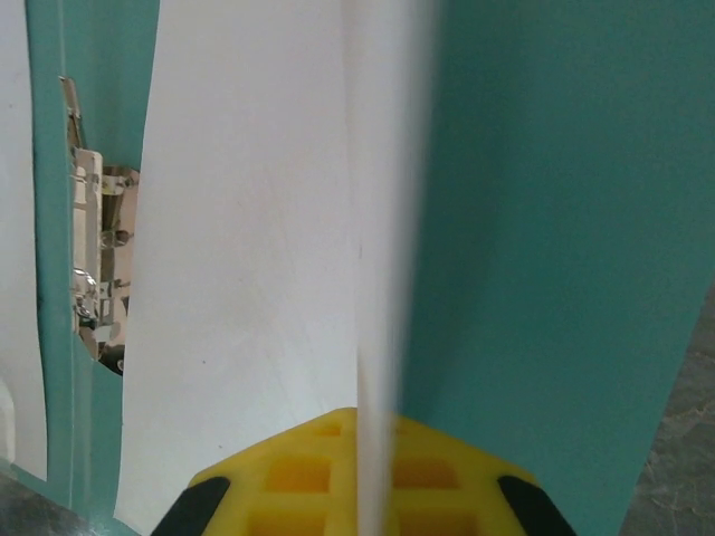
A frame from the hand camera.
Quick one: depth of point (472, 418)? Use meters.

0.147

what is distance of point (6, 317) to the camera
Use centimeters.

24.5

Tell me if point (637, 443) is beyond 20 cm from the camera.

No

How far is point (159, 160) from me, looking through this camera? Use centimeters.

17.9

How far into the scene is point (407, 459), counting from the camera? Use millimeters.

70

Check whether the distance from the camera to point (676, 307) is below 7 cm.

No

